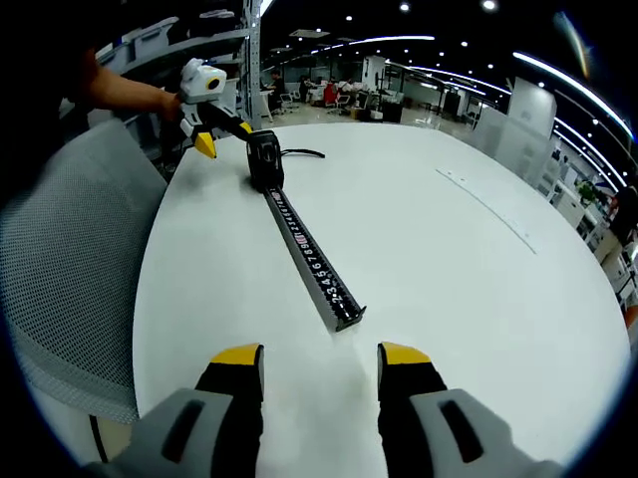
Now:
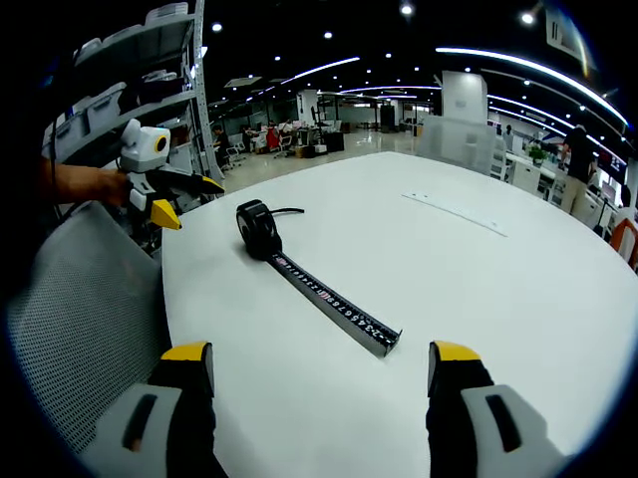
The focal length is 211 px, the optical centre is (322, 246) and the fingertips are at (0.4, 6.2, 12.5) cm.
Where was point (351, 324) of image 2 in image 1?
[313, 279]
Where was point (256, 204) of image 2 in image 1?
[266, 134]
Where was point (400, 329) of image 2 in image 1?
[363, 305]
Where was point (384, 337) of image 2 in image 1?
[344, 307]
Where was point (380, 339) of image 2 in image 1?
[338, 309]
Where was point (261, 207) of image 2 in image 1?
[270, 137]
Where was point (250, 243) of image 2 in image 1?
[253, 172]
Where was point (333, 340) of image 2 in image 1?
[289, 291]
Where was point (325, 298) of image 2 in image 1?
[300, 242]
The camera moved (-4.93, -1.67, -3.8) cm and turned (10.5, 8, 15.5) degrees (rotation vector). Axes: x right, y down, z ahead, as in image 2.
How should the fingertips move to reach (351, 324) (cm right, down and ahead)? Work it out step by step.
In image 1: (313, 279)
Lens distortion: small
Corrected for the turn = (313, 279) rotated by (-10.5, -8, -15.5) degrees = (297, 326)
Parallax in x = 297 - 351 = -54 px
Pixels from centre = 297 - 322 = -25 px
Depth = (focal length × move right - pixels from centre × move ahead) / parallax = (211 × (-4.93) - (-25) × (-3.8)) / (-54) = (-1040.23 - 95) / (-54) = -1135.23 / (-54) = 21.0 cm
Right of the camera ≈ 3.0 cm
Down from the camera ≈ 8.2 cm
Offset = (right, down, depth) - fingertips = (3.0, 8.2, 21.0) - (0.4, 6.2, 12.5) = (2.6, 2.0, 8.5) cm
Is that point where the fingertips would close? no
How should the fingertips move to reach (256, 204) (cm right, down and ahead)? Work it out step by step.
In image 1: (266, 134)
Lens distortion: too large to triangulate
Depth ≈ 32.2 cm
Right of the camera ≈ -10.5 cm
Down from the camera ≈ -6.7 cm
Offset = (right, down, depth) - fingertips = (-10.5, -6.7, 32.2) - (0.4, 6.2, 12.5) = (-10.9, -12.9, 19.7) cm
Is that point where the fingertips would close? no
